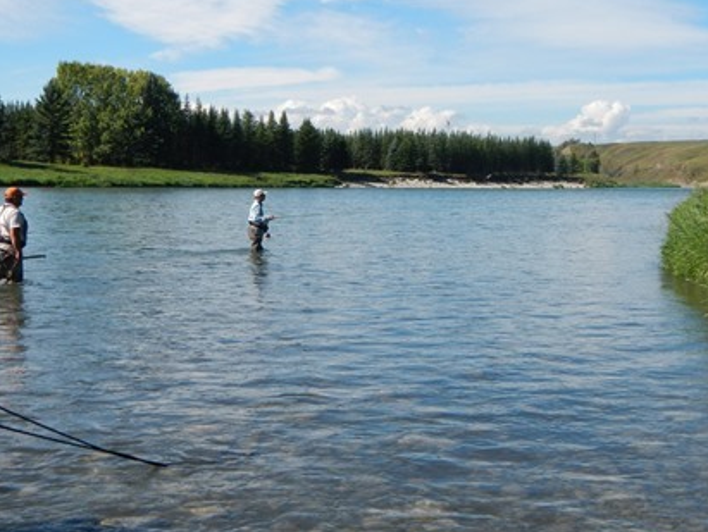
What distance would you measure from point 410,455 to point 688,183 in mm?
23895

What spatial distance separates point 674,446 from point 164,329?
10.8 m

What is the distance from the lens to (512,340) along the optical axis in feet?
59.1

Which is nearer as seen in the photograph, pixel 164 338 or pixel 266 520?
pixel 266 520

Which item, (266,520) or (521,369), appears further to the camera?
(521,369)

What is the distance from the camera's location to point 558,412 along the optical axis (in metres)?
12.4

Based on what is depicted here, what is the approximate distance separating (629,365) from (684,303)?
334 inches

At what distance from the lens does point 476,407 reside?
12.7 meters

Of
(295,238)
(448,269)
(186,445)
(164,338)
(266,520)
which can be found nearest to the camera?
(266,520)

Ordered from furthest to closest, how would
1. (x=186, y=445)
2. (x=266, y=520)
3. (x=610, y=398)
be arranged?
(x=610, y=398) > (x=186, y=445) > (x=266, y=520)

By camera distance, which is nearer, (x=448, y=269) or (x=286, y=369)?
(x=286, y=369)

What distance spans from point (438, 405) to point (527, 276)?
1827 cm

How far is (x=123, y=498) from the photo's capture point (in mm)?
9075

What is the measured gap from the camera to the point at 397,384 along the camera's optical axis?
14.0 meters

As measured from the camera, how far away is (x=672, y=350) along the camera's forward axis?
1703 cm

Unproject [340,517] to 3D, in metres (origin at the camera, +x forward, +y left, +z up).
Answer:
(8.59, 0.12, -2.19)

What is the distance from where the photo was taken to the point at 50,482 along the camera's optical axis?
9467 millimetres

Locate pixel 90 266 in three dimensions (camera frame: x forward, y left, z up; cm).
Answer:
(3147, 836, 0)

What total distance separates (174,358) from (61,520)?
7422mm

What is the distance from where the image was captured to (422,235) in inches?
2086

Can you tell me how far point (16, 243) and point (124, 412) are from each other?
44.2 ft

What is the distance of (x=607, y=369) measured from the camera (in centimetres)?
1530

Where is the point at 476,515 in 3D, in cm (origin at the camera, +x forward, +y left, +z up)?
(863, -107, -220)
